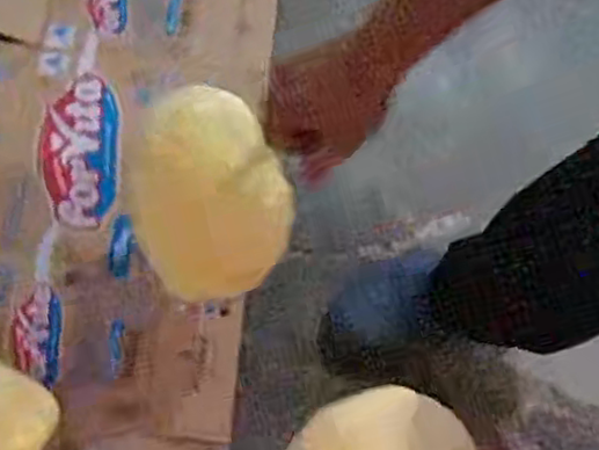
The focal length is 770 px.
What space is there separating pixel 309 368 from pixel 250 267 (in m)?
0.250

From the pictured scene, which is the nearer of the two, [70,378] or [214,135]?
[214,135]

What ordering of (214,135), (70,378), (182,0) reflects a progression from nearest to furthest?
(214,135) < (70,378) < (182,0)

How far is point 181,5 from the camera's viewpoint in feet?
3.871

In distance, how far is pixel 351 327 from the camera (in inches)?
41.51

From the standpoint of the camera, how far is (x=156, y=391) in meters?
0.964

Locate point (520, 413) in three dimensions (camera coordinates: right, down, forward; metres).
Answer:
(0.280, 0.240, 1.033)

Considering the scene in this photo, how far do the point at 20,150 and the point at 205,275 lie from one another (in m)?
0.371

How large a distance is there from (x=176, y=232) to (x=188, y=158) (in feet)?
0.269

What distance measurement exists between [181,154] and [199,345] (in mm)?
279

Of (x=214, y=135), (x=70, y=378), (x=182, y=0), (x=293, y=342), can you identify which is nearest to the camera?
(x=214, y=135)

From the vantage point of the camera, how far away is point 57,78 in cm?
107.3

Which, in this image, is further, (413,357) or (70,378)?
(413,357)

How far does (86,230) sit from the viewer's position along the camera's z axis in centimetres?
100.8

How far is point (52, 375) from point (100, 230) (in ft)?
0.656

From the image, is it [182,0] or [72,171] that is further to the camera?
[182,0]

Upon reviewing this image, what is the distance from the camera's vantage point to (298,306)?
3.449ft

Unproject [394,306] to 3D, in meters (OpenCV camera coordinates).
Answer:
(0.127, 0.110, 1.068)

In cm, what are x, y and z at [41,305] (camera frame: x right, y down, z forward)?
(-33.2, 10.4, 96.3)

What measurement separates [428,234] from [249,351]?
11.67 inches

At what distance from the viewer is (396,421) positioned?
2.523ft

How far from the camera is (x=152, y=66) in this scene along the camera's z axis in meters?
1.126

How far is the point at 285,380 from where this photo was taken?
3.364 ft
